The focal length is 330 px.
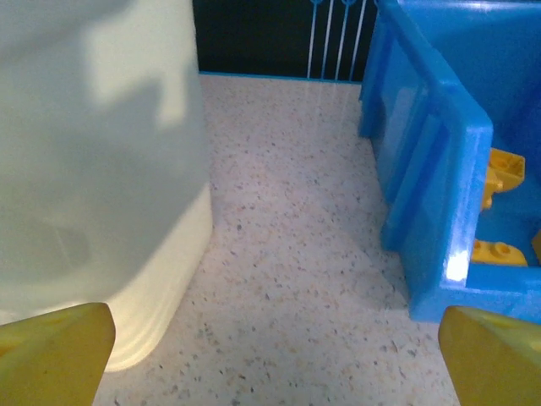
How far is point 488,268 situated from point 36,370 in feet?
0.532

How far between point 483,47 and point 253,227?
0.793 feet

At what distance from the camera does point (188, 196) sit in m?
0.168

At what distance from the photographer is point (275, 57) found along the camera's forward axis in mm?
427

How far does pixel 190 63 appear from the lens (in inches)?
5.49

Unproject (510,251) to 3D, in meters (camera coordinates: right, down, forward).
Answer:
(0.139, 0.029, 0.189)

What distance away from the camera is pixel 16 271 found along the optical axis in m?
0.100

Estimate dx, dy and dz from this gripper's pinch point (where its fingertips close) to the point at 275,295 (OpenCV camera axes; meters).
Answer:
(0.002, 0.021, 0.102)

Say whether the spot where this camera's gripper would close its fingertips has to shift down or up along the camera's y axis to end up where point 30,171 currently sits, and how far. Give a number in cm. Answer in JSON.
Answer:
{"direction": "up", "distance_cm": 4.2}

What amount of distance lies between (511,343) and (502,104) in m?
0.303

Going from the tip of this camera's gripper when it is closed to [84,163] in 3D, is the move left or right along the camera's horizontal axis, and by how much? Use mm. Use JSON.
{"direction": "left", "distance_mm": 55}

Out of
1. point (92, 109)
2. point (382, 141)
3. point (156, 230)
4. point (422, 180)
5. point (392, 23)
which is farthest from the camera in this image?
point (382, 141)

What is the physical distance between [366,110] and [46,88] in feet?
0.862

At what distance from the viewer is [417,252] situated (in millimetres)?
178

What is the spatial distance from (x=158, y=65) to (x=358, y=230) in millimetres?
170

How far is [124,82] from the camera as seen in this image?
0.101m

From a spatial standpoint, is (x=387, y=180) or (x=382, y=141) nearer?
(x=387, y=180)

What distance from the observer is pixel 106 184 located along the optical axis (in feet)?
0.344

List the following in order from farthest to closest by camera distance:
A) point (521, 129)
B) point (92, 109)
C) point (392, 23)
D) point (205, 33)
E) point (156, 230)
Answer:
point (205, 33), point (521, 129), point (392, 23), point (156, 230), point (92, 109)

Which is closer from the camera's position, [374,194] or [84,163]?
[84,163]

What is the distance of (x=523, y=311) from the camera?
14.6cm

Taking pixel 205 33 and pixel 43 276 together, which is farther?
pixel 205 33

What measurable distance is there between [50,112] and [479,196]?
145mm

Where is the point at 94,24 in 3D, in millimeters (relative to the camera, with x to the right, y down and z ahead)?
(-46, -46, 84)

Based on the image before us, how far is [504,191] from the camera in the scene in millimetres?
247

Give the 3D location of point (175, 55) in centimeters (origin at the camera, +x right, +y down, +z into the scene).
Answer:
(-3.6, -5.6, 12.6)

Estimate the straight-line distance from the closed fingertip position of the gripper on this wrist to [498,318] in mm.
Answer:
56
